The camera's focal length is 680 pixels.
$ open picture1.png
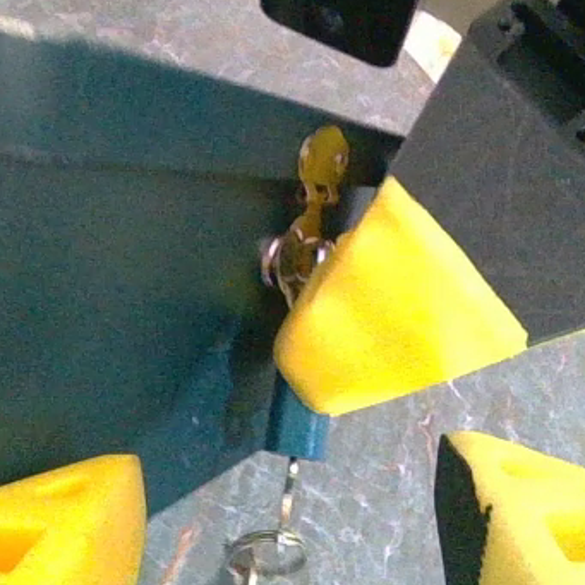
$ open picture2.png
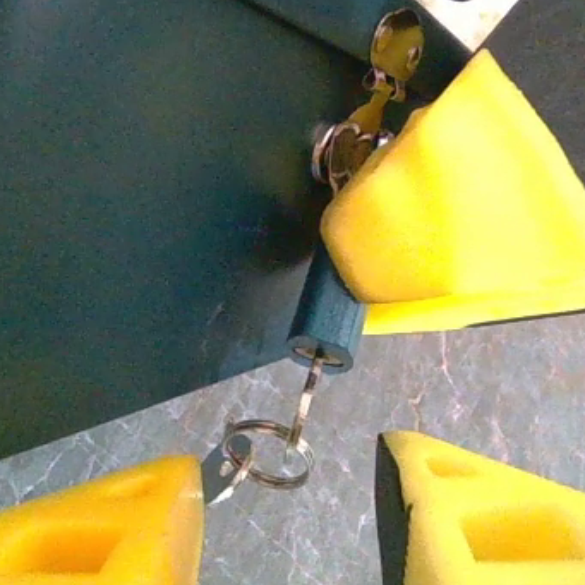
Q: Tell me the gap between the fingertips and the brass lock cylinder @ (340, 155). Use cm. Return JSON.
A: {"result_cm": 5.0}
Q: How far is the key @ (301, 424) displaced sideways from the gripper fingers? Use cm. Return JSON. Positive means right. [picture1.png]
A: {"right_cm": 0.2}
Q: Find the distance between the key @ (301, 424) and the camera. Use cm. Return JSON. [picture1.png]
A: {"result_cm": 11.5}
